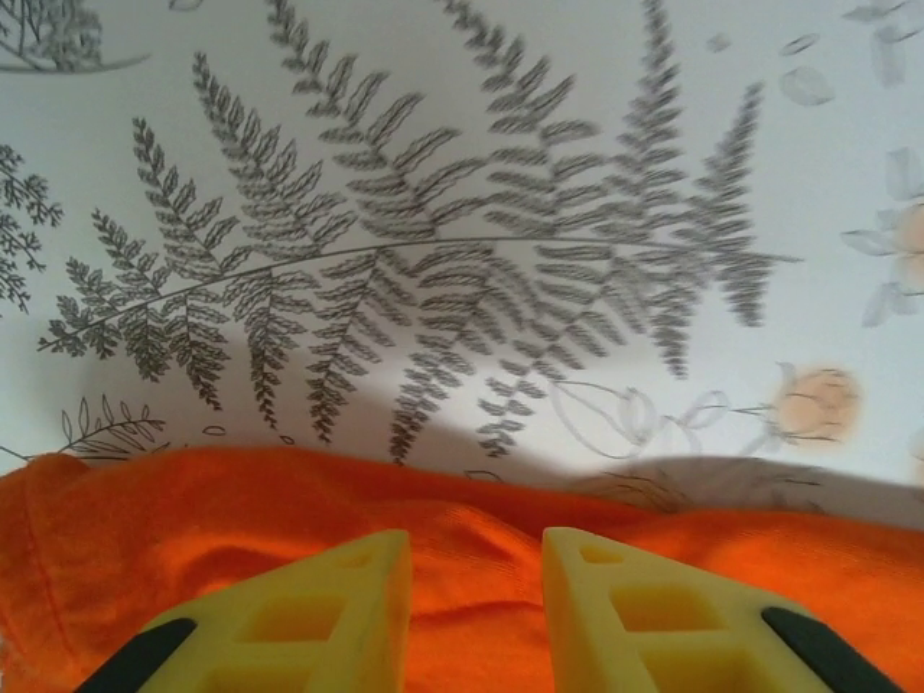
In a straight line, how far is the orange cloth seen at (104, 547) from the fingertips?
A. 0.15 m
B. 0.07 m
C. 0.22 m
D. 0.10 m
Answer: B.
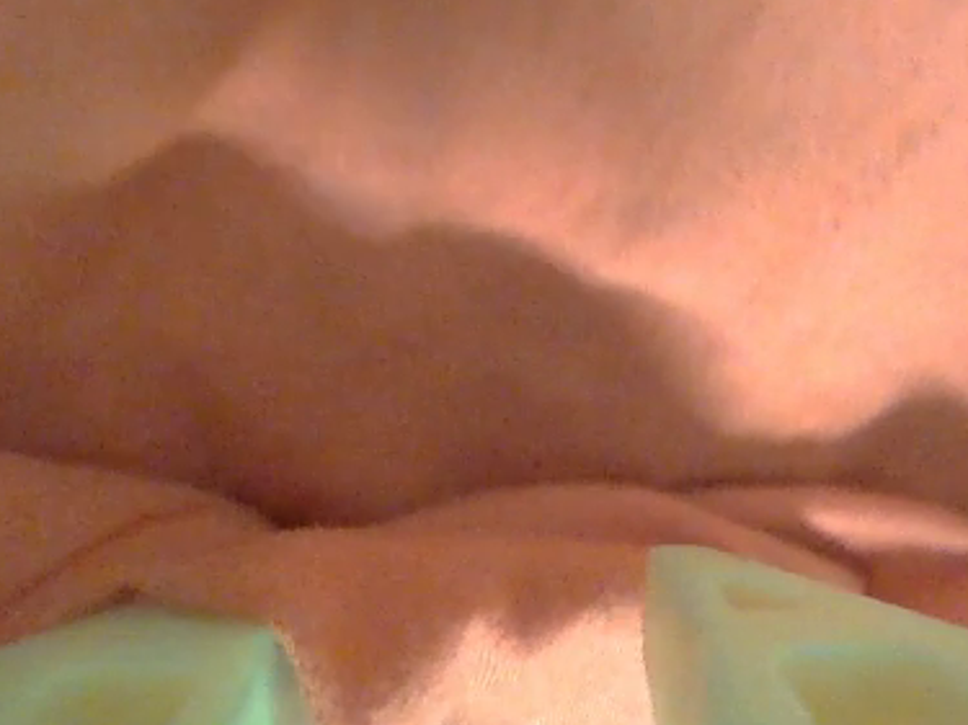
In a straight line, how far is the orange cloth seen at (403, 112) from the fingertips?
A. 0.03 m
B. 0.05 m
Answer: B.
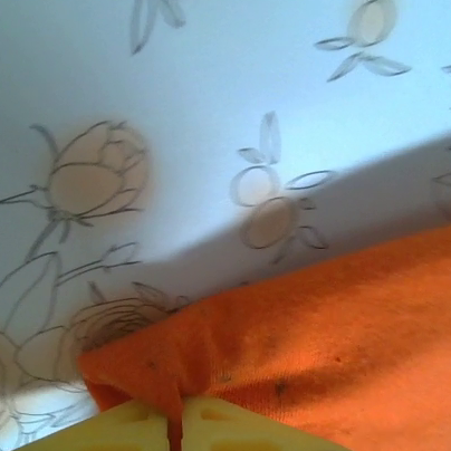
In a straight line, how far is the orange cloth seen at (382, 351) from the fingertips?
A. 0.05 m
B. 0.08 m
Answer: A.
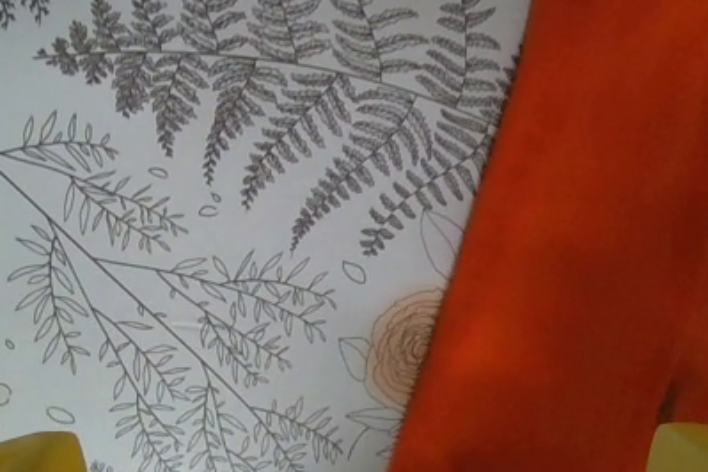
In a straight line, how far is the orange cloth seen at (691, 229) from the fingertips?
A. 0.18 m
B. 0.12 m
Answer: A.
